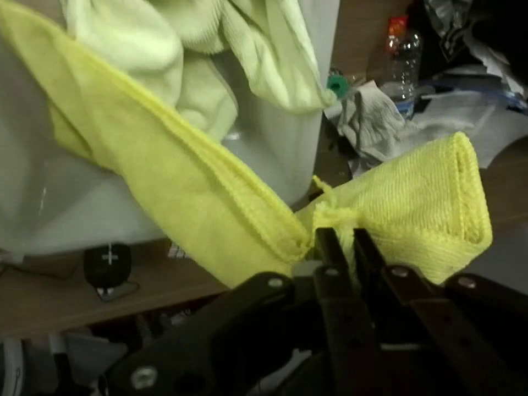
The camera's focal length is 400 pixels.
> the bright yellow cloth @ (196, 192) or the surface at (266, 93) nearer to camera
It's the bright yellow cloth @ (196, 192).
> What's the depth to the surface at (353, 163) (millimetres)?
The surface at (353, 163) sits about 889 mm away.
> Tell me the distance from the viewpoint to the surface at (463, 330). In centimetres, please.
9.2 cm from the camera.
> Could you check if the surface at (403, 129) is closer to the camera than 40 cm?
no
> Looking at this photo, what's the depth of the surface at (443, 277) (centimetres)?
About 15.8 cm.
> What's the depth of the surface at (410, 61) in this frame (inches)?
Its depth is about 26.6 in.
